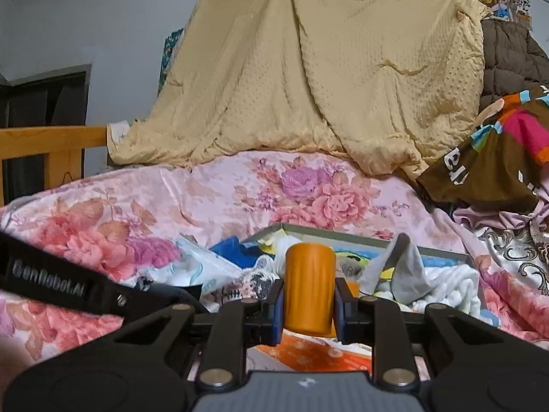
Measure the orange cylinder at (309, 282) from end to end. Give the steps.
Physical size ≈ 3.9 cm
Edges: (309, 335), (310, 242)
Size in the image = √((310 − 309)² + (335 − 242)²) = 93 px
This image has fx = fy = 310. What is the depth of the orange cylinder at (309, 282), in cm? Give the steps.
Depth = focal length × physical size ÷ size in the image = 310 × 3.9 ÷ 93 = 13.0 cm
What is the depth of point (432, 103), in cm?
89.3
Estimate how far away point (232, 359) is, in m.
0.063
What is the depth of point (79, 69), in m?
1.257
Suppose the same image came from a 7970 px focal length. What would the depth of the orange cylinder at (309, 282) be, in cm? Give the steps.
Depth = focal length × physical size ÷ size in the image = 7970 × 3.9 ÷ 93 = 334.2 cm
